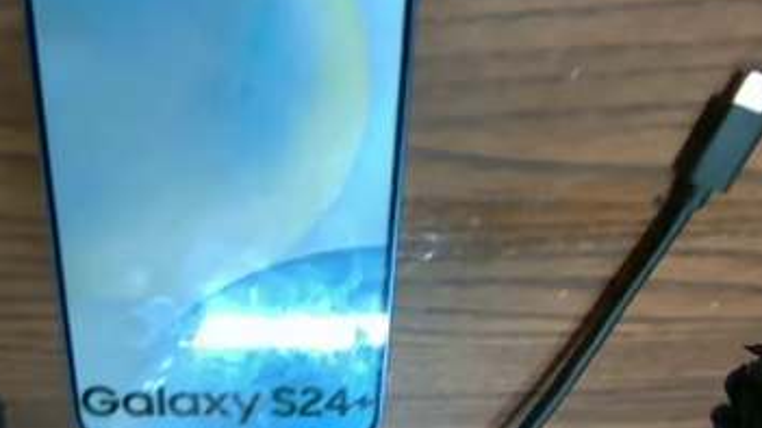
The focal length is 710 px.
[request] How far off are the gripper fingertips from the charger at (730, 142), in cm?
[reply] 11.3 cm.
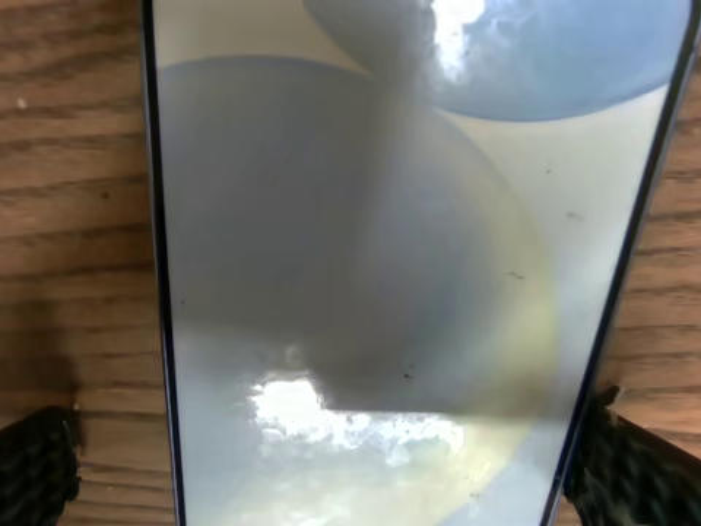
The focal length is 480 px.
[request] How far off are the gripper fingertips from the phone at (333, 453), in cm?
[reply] 0.8 cm.
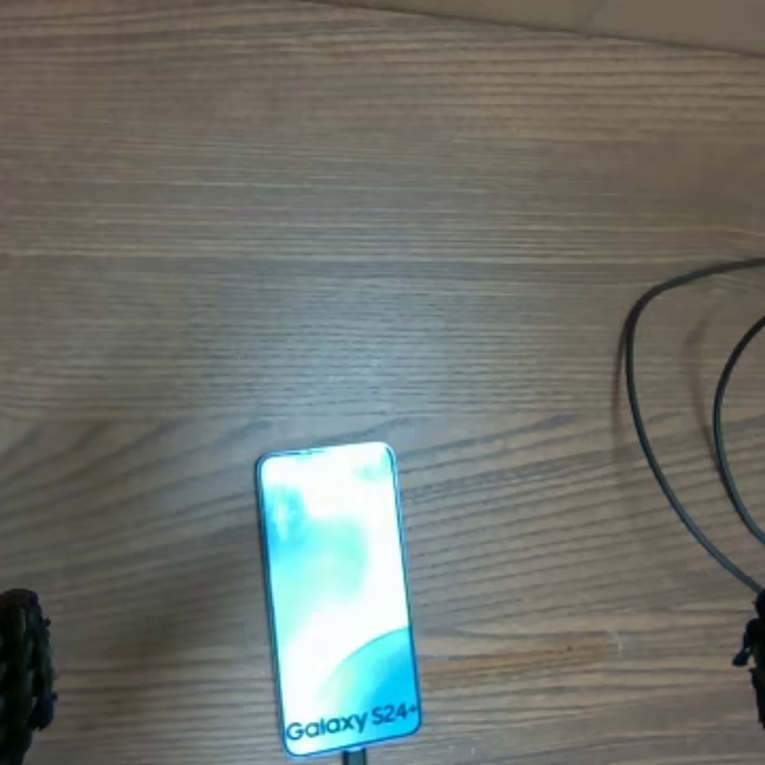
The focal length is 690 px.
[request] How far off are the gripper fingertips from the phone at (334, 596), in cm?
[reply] 28.5 cm.
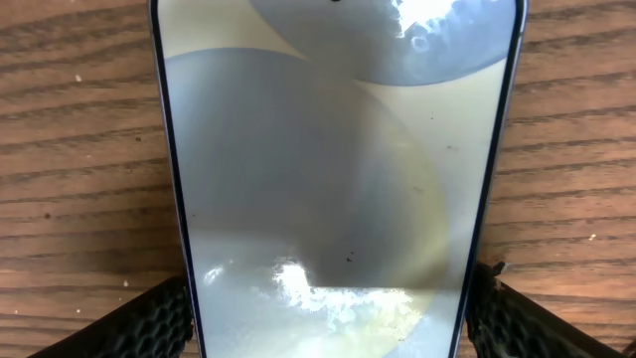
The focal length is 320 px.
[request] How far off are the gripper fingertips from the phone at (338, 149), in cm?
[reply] 4.7 cm.
